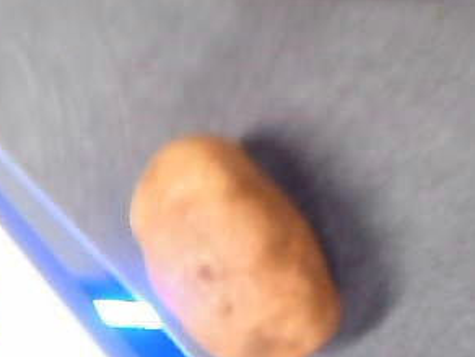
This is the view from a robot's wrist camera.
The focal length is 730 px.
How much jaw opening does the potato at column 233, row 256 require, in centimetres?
roughly 6.2 centimetres

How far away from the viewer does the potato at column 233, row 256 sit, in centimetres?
roughly 25.9 centimetres

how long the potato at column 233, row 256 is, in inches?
roughly 3.6 inches

